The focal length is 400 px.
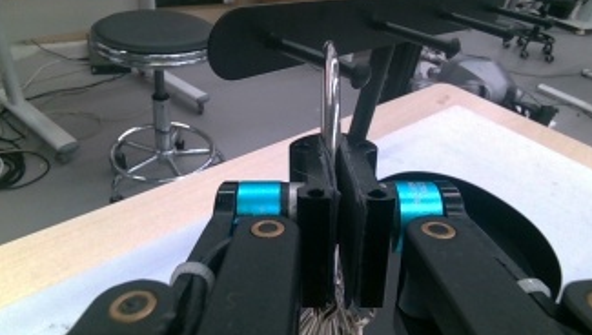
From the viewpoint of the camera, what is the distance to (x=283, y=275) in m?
0.062

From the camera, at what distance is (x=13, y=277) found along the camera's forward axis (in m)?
0.270

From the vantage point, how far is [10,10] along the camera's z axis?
130.8 cm

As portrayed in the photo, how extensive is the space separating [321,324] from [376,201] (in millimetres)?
39

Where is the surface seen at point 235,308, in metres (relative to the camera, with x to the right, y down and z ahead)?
(-0.008, 0.020, 0.055)

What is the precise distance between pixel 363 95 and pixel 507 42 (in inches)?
138.10

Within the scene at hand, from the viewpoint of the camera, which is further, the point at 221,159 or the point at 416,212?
the point at 221,159

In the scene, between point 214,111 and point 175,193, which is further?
point 214,111

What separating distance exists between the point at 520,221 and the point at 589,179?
19.9cm

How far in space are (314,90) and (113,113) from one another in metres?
0.942

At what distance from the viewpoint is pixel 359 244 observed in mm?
84

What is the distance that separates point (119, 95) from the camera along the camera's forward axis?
1703 millimetres

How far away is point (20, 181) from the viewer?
1.201 metres

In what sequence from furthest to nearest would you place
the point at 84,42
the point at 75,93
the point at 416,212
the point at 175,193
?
the point at 84,42, the point at 75,93, the point at 175,193, the point at 416,212

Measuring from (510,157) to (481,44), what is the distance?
2.976 meters

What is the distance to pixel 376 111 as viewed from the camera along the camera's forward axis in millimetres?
543

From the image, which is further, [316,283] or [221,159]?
[221,159]

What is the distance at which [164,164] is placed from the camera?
4.181 feet

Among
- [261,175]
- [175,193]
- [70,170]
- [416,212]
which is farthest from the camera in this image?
[70,170]

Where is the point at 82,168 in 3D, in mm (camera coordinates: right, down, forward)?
(-699, 3, 1289)

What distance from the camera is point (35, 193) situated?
1.168 m

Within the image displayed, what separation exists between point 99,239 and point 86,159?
3.824 feet

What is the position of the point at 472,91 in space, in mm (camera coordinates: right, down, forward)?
(803, -344, 1794)
